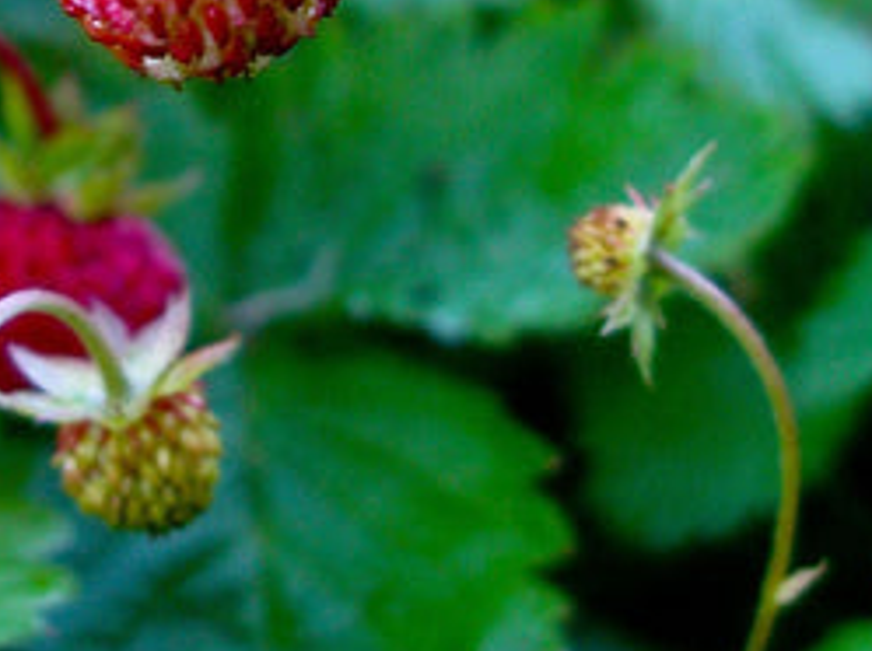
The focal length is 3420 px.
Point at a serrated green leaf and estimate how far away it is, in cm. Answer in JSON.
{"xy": [474, 190], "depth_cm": 18.6}
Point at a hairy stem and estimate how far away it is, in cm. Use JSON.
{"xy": [772, 565], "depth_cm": 14.2}
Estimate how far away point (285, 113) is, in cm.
19.4
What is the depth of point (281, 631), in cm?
16.9
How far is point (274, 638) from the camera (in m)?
0.168
